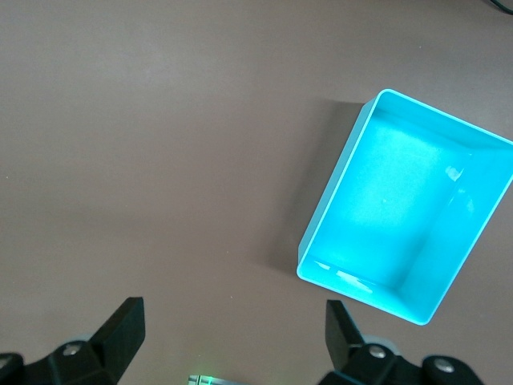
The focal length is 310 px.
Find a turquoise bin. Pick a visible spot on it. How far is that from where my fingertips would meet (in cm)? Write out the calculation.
Where the fingertips would meet: pixel (237, 306), depth ≈ 16.4 cm
Turquoise bin: pixel (419, 182), depth ≈ 57.1 cm
Ahead = object depth - fingertip depth = 57.1 - 16.4 = 40.7 cm
Right of the fingertips ≈ 30.9 cm
Down from the fingertips ≈ -8.1 cm
Straight-line distance = √(ahead² + right² + down²) = √(40.7² + 30.9² + (-8.1)²) = 51.7 cm
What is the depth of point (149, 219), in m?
0.602
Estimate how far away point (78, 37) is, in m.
0.545
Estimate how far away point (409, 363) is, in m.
0.107
